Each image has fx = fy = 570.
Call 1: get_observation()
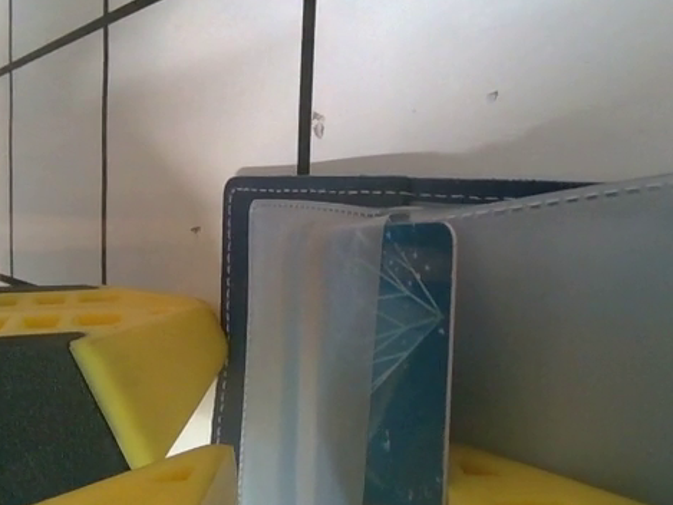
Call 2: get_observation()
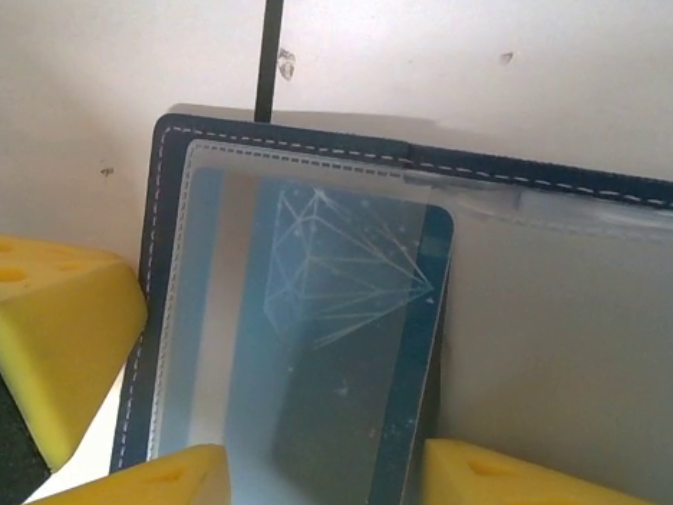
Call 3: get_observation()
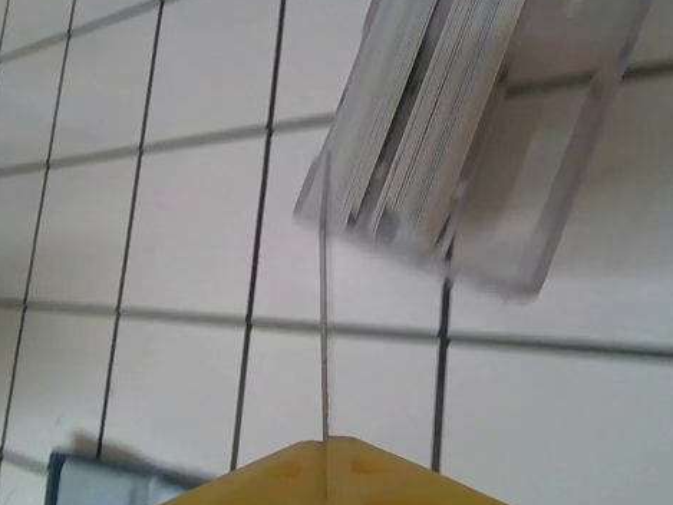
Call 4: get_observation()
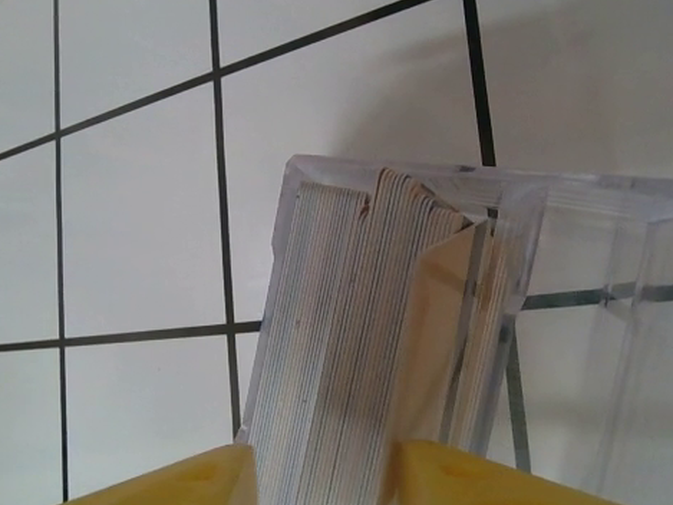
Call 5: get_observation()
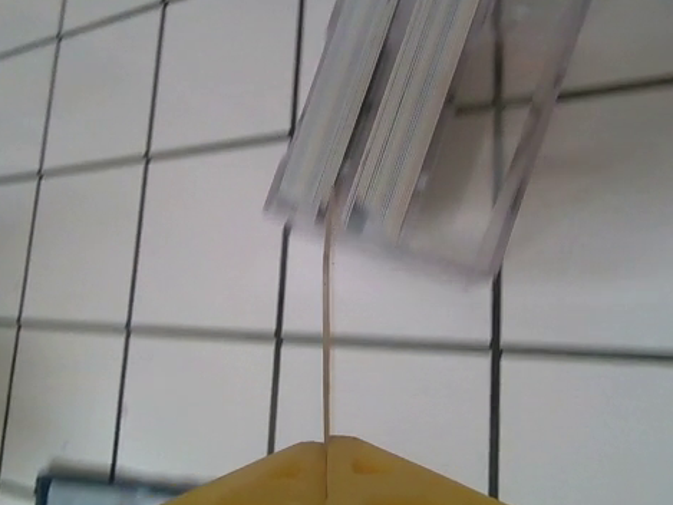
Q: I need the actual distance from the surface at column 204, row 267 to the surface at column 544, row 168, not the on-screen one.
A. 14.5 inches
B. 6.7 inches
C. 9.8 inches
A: B.
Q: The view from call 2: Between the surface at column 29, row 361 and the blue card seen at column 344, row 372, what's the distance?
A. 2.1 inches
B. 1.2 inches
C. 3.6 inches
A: A.
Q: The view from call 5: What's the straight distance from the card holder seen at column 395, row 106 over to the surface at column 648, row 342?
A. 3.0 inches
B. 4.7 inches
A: B.
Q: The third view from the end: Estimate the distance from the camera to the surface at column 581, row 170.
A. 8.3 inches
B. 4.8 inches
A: A.
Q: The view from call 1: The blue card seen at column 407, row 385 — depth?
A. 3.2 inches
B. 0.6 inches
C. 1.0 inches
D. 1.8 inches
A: A.
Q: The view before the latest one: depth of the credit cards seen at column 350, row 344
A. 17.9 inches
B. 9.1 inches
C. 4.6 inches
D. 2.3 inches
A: C.
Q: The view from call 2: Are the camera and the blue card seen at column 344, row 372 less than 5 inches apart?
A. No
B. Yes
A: B.
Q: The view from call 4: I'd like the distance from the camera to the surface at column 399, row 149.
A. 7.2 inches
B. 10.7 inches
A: A.
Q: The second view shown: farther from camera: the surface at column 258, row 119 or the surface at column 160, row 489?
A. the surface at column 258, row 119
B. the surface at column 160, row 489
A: A.
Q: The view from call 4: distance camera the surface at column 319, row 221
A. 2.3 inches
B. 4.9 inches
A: B.
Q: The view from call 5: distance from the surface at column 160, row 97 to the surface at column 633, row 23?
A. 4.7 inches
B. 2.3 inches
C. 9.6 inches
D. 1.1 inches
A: C.
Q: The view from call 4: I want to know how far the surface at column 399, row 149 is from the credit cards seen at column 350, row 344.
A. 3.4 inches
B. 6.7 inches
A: A.
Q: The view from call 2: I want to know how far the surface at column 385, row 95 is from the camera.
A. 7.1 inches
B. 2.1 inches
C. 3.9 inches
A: C.
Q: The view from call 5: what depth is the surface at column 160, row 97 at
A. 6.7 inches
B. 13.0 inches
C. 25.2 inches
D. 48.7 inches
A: B.
